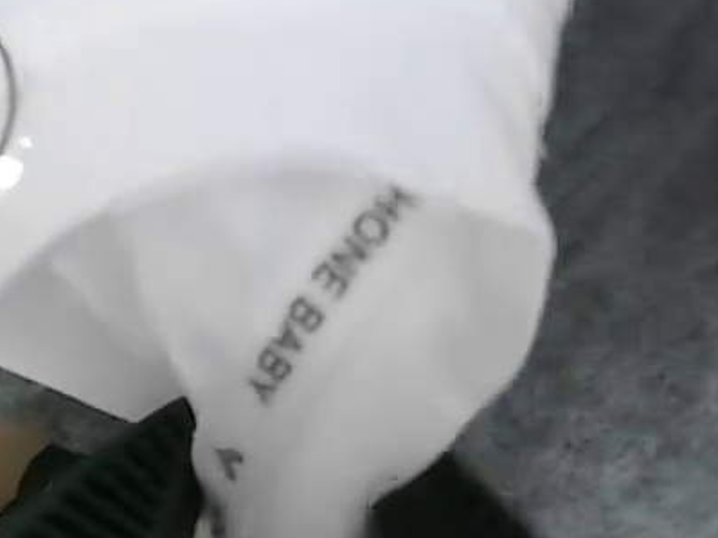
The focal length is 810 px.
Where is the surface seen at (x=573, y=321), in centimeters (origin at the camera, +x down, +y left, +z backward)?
(0.8, -3.5, -13.4)

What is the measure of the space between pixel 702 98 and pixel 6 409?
0.408ft

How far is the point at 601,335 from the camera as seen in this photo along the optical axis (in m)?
0.14

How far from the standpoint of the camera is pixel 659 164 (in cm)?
12.2

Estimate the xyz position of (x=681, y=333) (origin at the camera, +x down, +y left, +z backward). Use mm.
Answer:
(10, -52, -135)

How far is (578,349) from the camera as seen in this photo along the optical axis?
0.14 metres

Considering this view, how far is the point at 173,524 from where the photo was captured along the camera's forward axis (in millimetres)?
101

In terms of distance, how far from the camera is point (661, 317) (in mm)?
134

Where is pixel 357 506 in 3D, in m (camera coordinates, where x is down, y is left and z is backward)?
(0.032, 0.000, -0.109)

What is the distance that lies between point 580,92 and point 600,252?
0.085 feet

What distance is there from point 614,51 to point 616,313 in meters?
0.04

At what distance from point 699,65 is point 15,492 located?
14.1cm

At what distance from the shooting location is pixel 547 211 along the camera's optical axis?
0.13m

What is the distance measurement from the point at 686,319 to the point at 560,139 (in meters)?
0.04

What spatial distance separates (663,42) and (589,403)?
0.06 meters

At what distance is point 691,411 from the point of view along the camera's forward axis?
0.14m

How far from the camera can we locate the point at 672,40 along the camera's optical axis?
11.4 centimetres

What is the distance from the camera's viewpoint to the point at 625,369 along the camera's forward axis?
138 mm
